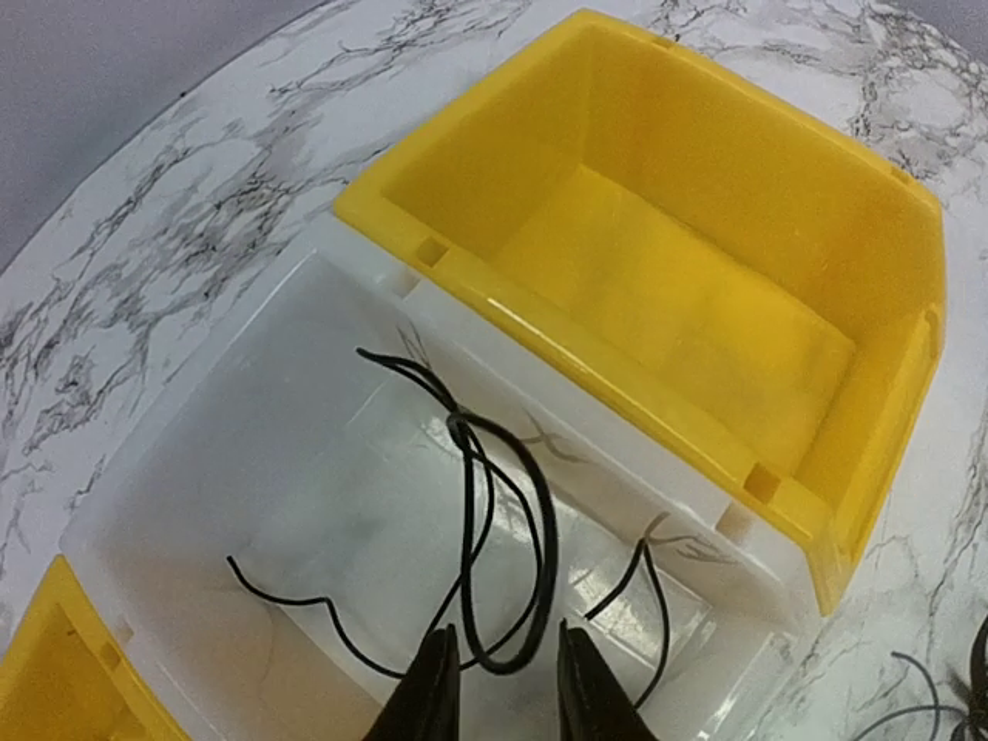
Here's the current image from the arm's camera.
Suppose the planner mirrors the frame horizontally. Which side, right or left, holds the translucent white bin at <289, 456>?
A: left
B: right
B: right
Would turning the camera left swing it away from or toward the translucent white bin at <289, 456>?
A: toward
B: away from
A: toward
